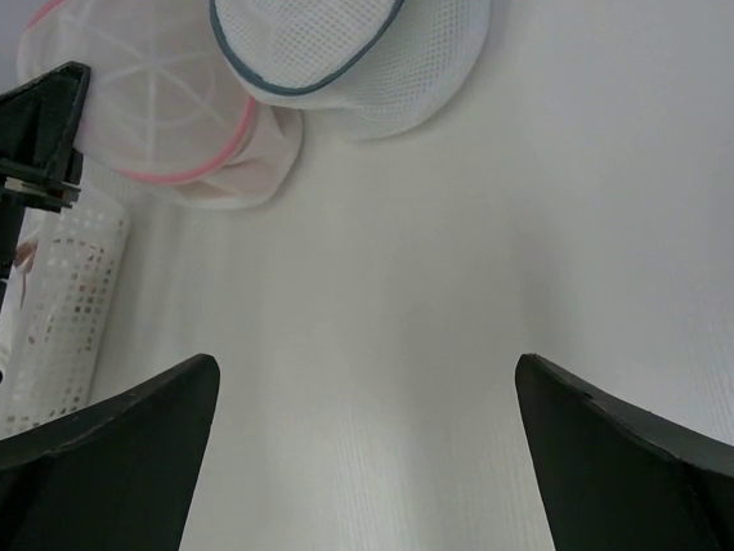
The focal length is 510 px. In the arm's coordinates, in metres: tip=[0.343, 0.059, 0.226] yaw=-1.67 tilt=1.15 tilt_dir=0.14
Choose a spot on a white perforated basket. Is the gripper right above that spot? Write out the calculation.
White perforated basket: pixel (71, 283)
Going straight down, the gripper lands at: (522, 387)
Offset right in the image ~ -0.405 m
Offset up in the image ~ 0.101 m
Image right, in the arm's axes = (cos(yaw), sin(yaw)) = (cos(-1.67), sin(-1.67)) = (-0.099, -0.995)
Image up, in the arm's axes = (-sin(yaw), cos(yaw)) = (0.995, -0.099)
Move = offset right * image right + offset up * image up = -0.405 * (-0.099, -0.995) + 0.101 * (0.995, -0.099) = (0.141, 0.393) m
New position = tip + move = (0.343, 0.059) + (0.141, 0.393) = (0.484, 0.452) m
Length of the move = sqrt(0.141**2 + 0.393**2) = 0.418 m
Lined up (within 0.02 m)? 0.418 >= 0.02, so no
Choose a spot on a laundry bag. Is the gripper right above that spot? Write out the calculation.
Laundry bag: pixel (374, 56)
Going straight down, the gripper lands at: (522, 387)
Offset right in the image ~ -0.063 m
Offset up in the image ~ 0.212 m
Image right, in the arm's axes = (cos(yaw), sin(yaw)) = (cos(-1.67), sin(-1.67)) = (-0.099, -0.995)
Image up, in the arm's axes = (-sin(yaw), cos(yaw)) = (0.995, -0.099)
Move = offset right * image right + offset up * image up = -0.063 * (-0.099, -0.995) + 0.212 * (0.995, -0.099) = (0.217, 0.042) m
New position = tip + move = (0.343, 0.059) + (0.217, 0.042) = (0.560, 0.101) m
Length of the move = sqrt(0.217**2 + 0.042**2) = 0.221 m
Lined up (within 0.02 m)? 0.221 >= 0.02, so no
